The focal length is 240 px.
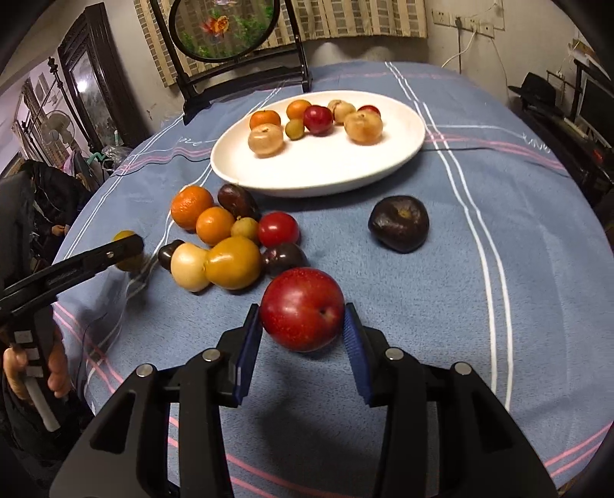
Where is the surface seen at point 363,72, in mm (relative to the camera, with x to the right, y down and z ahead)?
(148, -445, 451)

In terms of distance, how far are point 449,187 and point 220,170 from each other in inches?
9.06

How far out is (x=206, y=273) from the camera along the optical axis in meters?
0.153

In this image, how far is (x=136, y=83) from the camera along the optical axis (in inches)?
39.36

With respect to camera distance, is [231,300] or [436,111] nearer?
[231,300]

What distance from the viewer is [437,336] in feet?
0.393

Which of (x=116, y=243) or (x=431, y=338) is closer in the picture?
(x=431, y=338)

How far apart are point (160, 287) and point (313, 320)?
0.529 ft

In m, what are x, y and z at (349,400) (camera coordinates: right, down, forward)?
(0.025, 0.083, 0.110)

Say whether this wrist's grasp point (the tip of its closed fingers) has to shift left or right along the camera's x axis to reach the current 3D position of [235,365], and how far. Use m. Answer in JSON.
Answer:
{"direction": "left", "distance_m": 0.025}

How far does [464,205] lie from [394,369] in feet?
0.563

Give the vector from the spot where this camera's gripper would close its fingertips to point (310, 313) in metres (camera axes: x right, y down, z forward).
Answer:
(0.002, -0.008, -0.025)

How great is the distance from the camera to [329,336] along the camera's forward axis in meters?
0.108

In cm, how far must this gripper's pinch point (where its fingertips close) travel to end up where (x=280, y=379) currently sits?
4.3

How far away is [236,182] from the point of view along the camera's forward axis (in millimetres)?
197

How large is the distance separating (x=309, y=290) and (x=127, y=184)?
18.24 inches

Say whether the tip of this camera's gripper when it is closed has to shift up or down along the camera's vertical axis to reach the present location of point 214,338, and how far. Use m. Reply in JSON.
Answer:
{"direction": "down", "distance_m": 0.025}

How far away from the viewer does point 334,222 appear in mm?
187

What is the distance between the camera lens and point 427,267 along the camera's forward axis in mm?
148

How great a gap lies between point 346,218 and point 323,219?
18 millimetres

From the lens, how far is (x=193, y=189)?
0.210m

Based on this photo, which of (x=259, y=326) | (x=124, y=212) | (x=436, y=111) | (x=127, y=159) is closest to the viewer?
(x=259, y=326)

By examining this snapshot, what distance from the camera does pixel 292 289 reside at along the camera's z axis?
0.360ft

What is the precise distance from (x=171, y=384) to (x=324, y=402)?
0.084 m

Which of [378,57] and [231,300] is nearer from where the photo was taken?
[231,300]

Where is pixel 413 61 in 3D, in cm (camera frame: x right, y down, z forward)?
(52.9, -92.0, 77.4)

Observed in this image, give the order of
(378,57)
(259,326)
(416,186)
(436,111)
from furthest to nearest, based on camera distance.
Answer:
(378,57), (436,111), (416,186), (259,326)
